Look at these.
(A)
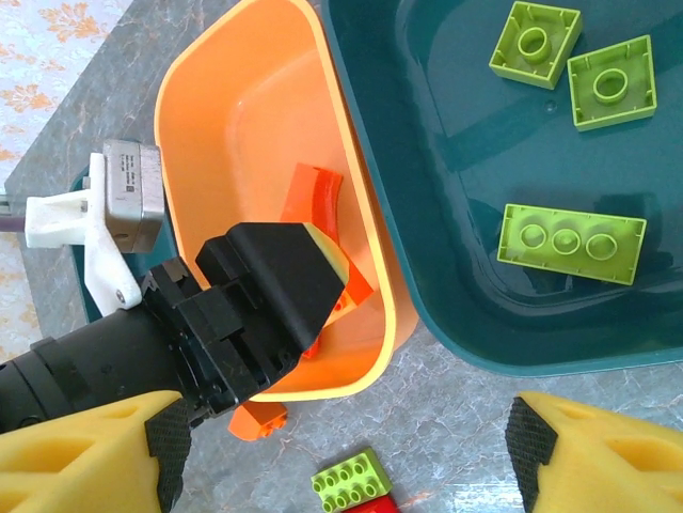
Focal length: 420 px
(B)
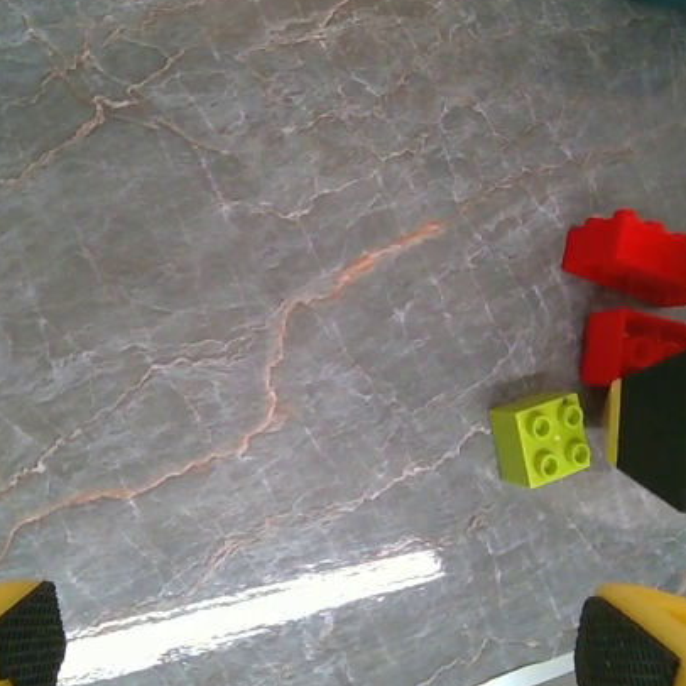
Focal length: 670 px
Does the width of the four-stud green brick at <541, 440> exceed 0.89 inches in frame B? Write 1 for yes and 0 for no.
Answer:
1
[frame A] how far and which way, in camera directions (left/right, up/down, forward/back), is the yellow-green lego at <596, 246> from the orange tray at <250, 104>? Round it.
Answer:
Right 8 inches / down 5 inches / back 5 inches.
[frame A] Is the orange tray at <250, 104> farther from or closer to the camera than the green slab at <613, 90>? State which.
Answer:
Farther.
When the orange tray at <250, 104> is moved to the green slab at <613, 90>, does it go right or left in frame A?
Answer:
Right.
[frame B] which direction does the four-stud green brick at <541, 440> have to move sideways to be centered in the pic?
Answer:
Left.
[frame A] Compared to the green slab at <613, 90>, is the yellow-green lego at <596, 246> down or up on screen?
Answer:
Down.
